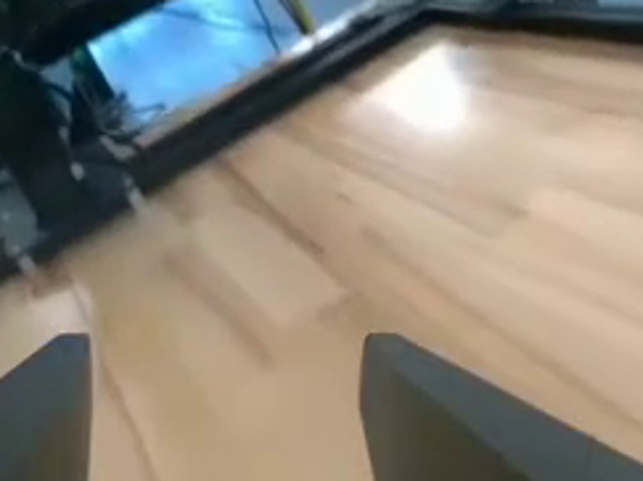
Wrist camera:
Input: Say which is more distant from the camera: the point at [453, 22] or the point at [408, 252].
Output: the point at [453, 22]
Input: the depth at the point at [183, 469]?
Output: 40 centimeters
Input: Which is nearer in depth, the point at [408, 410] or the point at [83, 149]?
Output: the point at [408, 410]
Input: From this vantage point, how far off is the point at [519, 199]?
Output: 48 centimeters
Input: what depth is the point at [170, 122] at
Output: 81 centimeters
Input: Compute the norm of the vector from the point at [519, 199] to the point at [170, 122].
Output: 42 centimeters
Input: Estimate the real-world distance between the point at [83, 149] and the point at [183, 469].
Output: 43 centimeters
